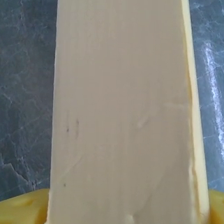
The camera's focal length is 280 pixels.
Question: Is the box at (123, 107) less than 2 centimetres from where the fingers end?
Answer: Nope

